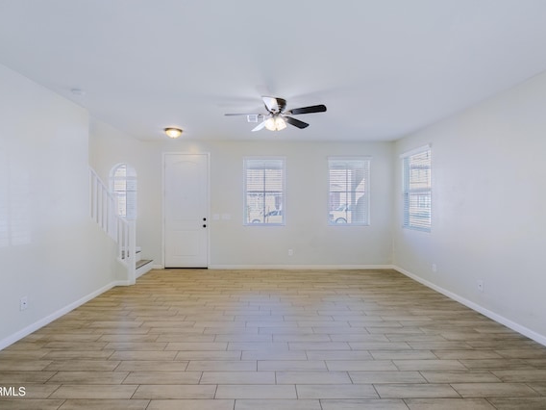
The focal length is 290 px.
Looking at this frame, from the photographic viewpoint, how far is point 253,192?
6.06 meters

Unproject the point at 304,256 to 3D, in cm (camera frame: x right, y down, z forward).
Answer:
(65, 107, 604)

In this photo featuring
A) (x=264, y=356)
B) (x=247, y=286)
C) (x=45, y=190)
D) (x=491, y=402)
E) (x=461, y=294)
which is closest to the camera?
(x=491, y=402)

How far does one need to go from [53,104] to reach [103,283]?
2602mm

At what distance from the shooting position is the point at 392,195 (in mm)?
6102

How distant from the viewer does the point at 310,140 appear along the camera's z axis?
19.1ft

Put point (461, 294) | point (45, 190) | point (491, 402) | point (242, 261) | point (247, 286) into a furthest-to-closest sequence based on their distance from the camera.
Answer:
1. point (242, 261)
2. point (247, 286)
3. point (461, 294)
4. point (45, 190)
5. point (491, 402)

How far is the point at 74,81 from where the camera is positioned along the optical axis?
3.01 meters

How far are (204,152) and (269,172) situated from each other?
1.42 metres

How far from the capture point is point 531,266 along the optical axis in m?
3.03

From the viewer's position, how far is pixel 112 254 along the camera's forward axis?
15.1 ft

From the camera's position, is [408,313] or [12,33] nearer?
[12,33]

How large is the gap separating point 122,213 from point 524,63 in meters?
6.70

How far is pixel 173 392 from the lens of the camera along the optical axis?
2.06 metres

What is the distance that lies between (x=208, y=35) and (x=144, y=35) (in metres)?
0.49

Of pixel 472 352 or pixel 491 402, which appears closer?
pixel 491 402

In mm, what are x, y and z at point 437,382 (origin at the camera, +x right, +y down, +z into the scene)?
(1252, 1349, 2227)

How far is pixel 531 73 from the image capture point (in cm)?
292

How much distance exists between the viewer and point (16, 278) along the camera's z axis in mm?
2773

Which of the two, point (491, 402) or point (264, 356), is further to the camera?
point (264, 356)

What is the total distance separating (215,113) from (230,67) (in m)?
1.41

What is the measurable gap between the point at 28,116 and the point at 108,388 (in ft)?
9.11

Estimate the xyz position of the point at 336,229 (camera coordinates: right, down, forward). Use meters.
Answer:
(1.33, 0.51, 6.07)
